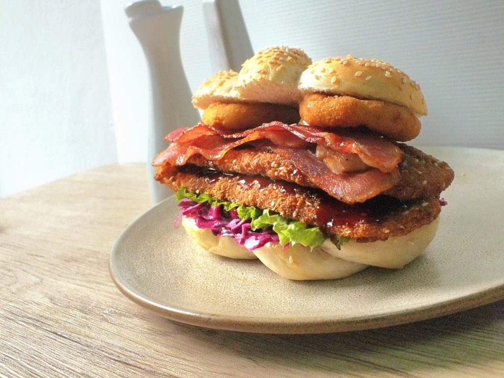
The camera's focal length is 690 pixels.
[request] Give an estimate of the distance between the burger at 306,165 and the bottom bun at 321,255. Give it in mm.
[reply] 48 millimeters.
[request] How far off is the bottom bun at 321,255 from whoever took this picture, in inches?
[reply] 14.5 inches.
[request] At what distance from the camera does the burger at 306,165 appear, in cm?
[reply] 36.7 centimeters.
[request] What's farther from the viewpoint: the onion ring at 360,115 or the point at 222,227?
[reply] The point at 222,227.
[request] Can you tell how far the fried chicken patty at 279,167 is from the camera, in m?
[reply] 0.377 meters.
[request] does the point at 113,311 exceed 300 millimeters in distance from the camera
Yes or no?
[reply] Yes.
